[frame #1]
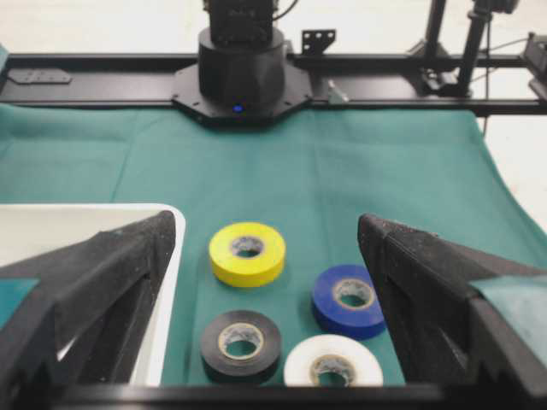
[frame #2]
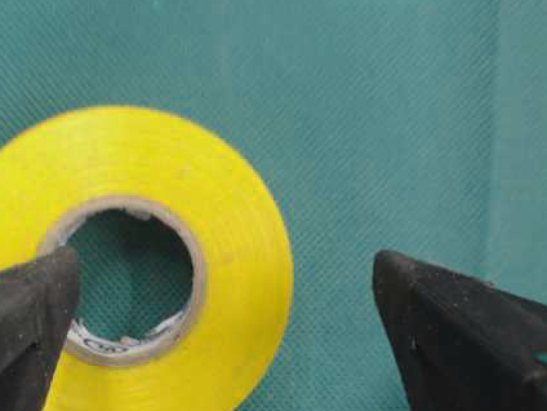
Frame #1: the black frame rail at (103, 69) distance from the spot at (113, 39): 188.2 cm
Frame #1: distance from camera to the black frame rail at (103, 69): 90.9 cm
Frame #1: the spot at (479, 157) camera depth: 72.3 cm
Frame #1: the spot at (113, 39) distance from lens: 264.1 cm
